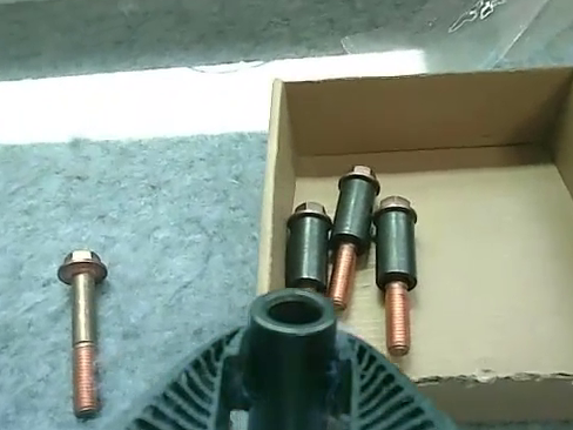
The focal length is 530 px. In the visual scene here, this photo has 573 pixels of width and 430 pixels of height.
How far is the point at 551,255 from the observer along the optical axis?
0.24 metres

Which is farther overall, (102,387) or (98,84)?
(98,84)

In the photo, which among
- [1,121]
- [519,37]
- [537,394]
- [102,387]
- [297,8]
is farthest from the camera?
[297,8]

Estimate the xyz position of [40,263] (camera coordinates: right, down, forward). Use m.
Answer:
(-0.120, 0.024, 0.268)

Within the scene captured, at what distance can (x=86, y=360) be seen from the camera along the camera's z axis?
0.22 metres

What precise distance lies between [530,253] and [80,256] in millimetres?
208

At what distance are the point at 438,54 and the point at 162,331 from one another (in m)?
0.25

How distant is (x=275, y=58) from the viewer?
0.37 metres

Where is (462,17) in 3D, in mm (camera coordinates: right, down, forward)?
(119, -134, 361)

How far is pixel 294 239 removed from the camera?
0.786ft

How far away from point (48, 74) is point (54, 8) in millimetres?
92

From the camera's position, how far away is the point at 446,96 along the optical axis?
26.5cm

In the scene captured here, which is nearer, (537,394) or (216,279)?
(537,394)

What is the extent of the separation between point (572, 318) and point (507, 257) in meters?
0.04

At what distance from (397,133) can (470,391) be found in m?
0.15

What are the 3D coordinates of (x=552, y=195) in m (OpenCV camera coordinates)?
(0.135, -0.010, 0.263)

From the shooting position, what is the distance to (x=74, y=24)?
41.9cm

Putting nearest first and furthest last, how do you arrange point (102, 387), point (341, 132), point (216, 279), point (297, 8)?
point (102, 387) → point (216, 279) → point (341, 132) → point (297, 8)

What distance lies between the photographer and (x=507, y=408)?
0.586ft

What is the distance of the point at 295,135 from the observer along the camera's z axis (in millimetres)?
286

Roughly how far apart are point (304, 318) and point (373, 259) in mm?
134

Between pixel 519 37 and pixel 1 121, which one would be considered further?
pixel 1 121

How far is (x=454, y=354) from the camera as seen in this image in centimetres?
21.3
